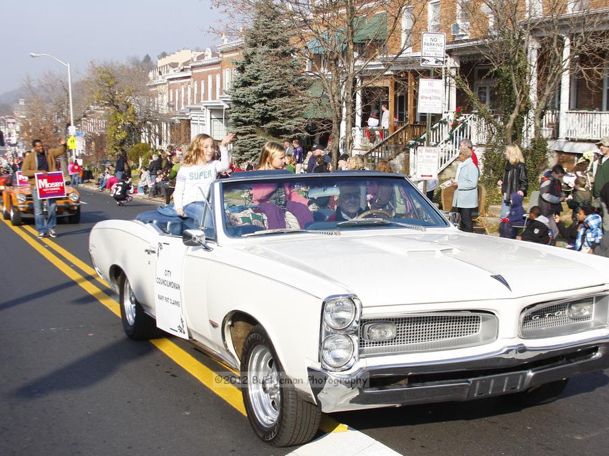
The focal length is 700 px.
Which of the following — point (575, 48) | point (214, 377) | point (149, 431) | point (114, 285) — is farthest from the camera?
point (575, 48)

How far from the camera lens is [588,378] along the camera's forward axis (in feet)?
18.6

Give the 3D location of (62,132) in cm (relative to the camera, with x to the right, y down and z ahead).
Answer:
(-2231, -885, 6396)

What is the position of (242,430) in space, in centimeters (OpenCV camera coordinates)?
(-41, 131, 453)

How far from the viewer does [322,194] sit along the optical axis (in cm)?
550

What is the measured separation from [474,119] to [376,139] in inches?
264

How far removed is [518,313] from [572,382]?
6.61 feet

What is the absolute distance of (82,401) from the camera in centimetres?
508

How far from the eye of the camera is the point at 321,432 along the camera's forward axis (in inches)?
172

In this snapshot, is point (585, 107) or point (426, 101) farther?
point (585, 107)

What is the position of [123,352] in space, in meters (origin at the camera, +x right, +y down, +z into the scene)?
(-1.66, 1.14, 6.39)

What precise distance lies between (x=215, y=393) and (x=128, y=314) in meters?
1.95

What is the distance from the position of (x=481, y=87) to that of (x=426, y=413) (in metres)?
23.8

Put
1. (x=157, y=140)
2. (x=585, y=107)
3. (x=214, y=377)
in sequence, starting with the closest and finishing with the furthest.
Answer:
(x=214, y=377), (x=585, y=107), (x=157, y=140)

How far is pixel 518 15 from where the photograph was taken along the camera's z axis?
60.4ft

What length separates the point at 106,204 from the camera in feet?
84.4

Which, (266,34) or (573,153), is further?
(266,34)

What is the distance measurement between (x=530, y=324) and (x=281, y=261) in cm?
151

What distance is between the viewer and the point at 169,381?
554cm

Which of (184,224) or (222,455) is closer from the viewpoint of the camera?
(222,455)

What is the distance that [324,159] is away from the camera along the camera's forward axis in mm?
20843

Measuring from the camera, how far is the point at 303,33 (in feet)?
64.2

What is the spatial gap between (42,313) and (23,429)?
3.66 m
